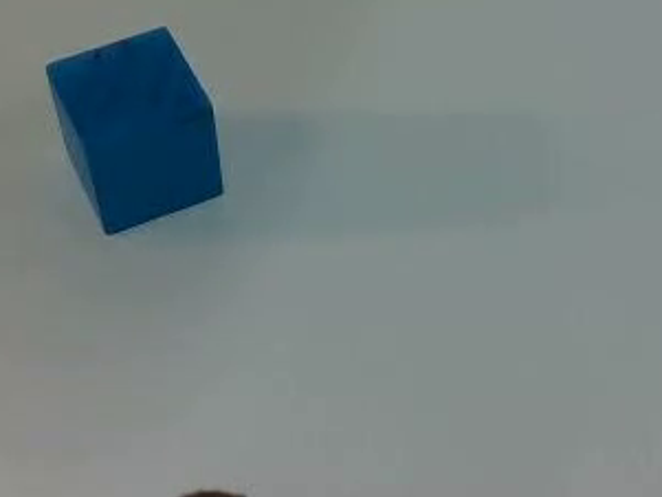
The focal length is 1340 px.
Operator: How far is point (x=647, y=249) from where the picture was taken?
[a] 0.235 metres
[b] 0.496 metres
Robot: b
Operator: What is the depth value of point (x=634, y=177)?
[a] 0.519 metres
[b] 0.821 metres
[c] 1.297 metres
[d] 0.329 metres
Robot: a
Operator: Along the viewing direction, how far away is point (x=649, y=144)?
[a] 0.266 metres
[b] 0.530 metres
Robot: b
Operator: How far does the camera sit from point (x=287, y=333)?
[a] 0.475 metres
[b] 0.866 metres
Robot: a
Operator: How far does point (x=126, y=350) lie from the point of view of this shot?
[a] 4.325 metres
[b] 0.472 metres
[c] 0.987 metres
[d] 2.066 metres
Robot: b
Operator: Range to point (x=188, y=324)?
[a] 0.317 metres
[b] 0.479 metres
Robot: b
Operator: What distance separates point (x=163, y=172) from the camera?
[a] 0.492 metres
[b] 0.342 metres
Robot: a
